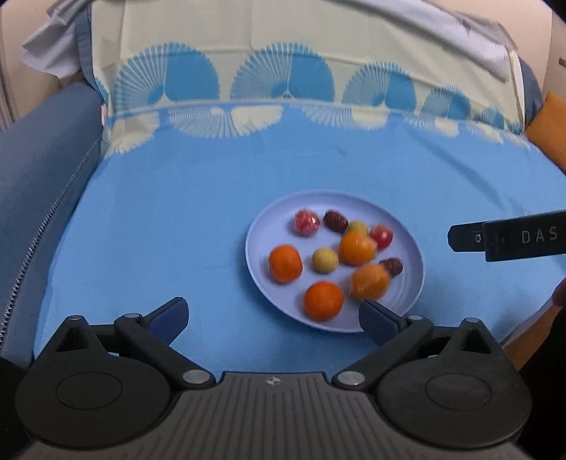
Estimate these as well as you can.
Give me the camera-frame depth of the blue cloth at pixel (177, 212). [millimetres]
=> ~346 millimetres
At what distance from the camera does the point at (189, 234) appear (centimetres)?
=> ~31.9 centimetres
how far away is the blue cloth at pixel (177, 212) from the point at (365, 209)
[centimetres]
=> ~25.6 centimetres
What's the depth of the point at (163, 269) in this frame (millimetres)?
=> ~277 millimetres
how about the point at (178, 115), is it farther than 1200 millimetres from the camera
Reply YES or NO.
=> NO
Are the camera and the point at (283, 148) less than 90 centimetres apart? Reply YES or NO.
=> YES
